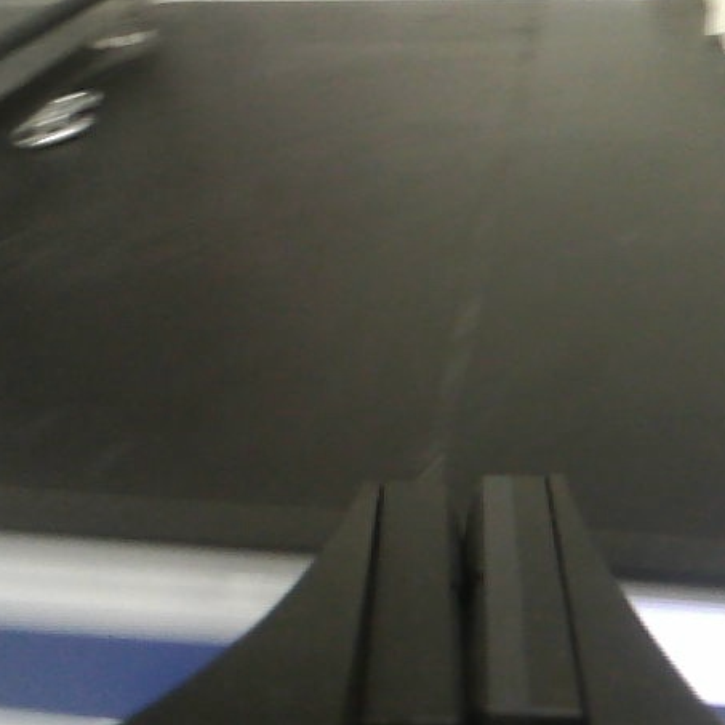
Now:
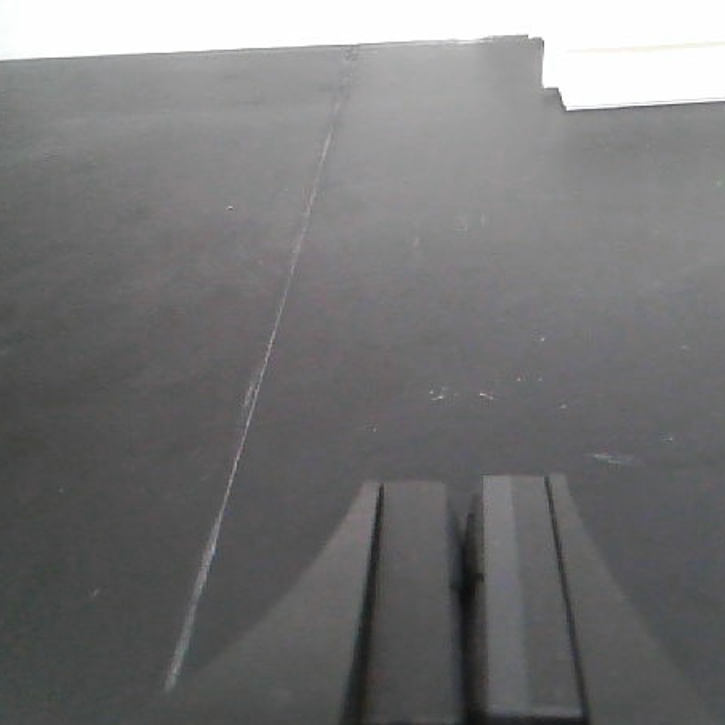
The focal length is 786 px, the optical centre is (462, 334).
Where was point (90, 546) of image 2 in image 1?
[382, 307]
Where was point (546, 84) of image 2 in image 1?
[707, 32]
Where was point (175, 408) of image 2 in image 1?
[426, 236]
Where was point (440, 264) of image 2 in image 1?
[622, 159]
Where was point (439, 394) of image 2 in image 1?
[626, 240]
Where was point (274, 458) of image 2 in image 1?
[504, 269]
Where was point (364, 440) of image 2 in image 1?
[570, 263]
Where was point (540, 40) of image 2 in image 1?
out of view
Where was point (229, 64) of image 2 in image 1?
[429, 11]
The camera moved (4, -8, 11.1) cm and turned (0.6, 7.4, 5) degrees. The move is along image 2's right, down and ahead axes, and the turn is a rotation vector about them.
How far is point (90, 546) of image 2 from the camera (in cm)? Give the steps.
Match in image 1: (382, 307)
Lens distortion: small
Corrected for the turn = (382, 307) rotated by (-0.6, -7.4, -5) degrees = (276, 326)
Shift in y = 326 − 546 = -220 px
Pixels from centre = 326 − 334 = -8 px
Depth = (focal length × move down − pixels from centre × move ahead) ÷ shift = (786 × (-8) − (-8) × 11.1) ÷ (-220) = (-6288 − (-88.8)) ÷ (-220) = -6199.2 ÷ (-220) = 28.2 cm
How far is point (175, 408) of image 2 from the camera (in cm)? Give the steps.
Match in image 1: (426, 236)
Lens distortion: small
Corrected for the turn = (426, 236) rotated by (-0.6, -7.4, -5) degrees = (315, 251)
Shift in y = 251 − 408 = -157 px
Pixels from centre = 251 − 334 = -83 px
Depth = (focal length × move down − pixels from centre × move ahead) ÷ shift = (786 × (-8) − (-83) × 11.1) ÷ (-157) = (-6288 − (-921.3)) ÷ (-157) = -5366.7 ÷ (-157) = 34.2 cm
